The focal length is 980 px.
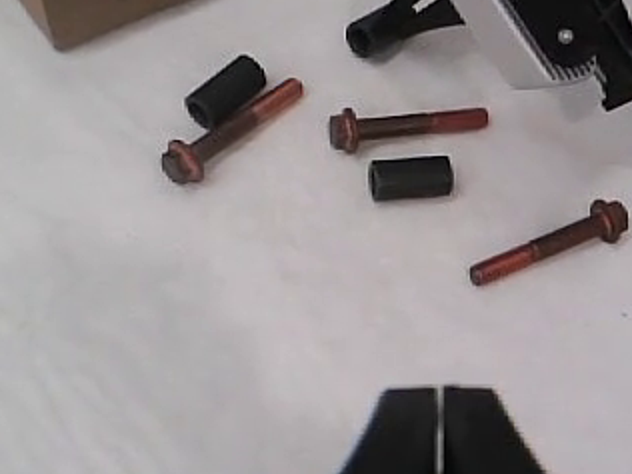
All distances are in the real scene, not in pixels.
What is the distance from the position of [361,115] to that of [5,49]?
0.158 meters

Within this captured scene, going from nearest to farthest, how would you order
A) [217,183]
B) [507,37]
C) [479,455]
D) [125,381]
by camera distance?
1. [479,455]
2. [507,37]
3. [125,381]
4. [217,183]

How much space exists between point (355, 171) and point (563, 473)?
0.502 ft

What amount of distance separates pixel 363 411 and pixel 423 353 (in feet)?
0.110

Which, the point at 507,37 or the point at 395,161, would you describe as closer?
the point at 507,37

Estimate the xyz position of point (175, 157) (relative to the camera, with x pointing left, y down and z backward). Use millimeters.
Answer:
(57, -33, -412)

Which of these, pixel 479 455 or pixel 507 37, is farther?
pixel 507 37

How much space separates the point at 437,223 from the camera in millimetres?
418

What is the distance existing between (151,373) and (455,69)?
0.197 metres

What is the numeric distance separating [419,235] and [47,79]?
0.576ft

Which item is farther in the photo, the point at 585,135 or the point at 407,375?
the point at 585,135

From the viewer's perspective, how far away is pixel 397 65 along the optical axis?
459mm

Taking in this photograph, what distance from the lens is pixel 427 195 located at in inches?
16.48

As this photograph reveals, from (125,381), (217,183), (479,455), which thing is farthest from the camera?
(217,183)

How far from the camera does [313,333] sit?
39.1 centimetres

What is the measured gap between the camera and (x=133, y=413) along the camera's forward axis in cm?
37.3

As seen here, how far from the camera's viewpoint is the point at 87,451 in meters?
0.366

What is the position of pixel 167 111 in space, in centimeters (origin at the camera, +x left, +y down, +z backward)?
(6.4, -5.5, -44.0)

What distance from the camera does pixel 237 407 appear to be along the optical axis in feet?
1.233

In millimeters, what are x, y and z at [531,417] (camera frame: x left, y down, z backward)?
(-82, 69, -376)

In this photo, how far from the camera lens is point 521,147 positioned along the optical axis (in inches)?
17.25

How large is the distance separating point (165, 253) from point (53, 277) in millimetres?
42

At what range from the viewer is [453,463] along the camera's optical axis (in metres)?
0.097
